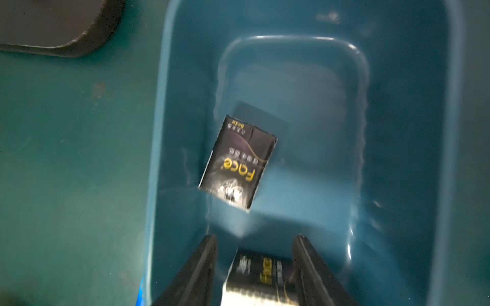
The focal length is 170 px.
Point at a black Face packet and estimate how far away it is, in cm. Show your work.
Position in the image: (244, 144)
Opposite edges: (222, 200), (252, 125)
Size in the image = √((252 - 222)² + (200 - 125)²) = 81 px
Physical size ≈ 6.3 cm
Depth = focal length × physical size / size in the image = 170 × 6.3 / 81 = 13.2 cm
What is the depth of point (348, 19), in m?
0.136
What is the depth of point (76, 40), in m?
0.171
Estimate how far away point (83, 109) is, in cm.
19.3
